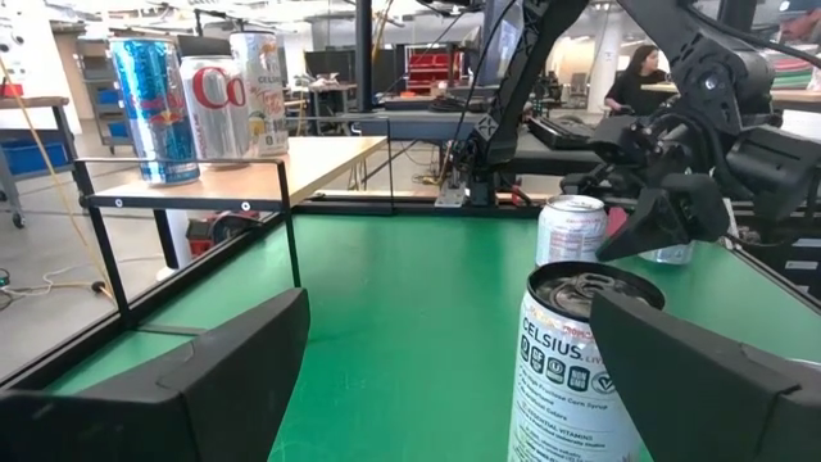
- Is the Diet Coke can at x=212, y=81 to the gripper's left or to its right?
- left
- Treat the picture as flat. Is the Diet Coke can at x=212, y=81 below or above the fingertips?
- above
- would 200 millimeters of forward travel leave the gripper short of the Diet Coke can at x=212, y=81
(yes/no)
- yes
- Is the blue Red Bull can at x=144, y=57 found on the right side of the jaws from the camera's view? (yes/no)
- no
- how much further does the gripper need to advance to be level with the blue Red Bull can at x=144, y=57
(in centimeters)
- 29.3 centimeters
